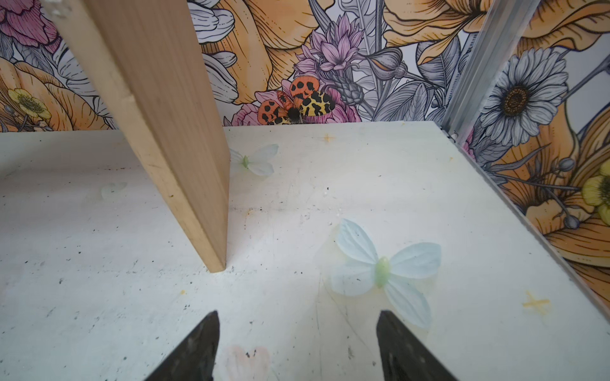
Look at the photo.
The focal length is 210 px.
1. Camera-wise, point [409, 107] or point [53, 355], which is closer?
Point [53, 355].
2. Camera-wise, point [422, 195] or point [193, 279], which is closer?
Point [193, 279].
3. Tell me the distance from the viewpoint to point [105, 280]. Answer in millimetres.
209 millimetres.
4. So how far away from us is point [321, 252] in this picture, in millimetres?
220 millimetres.
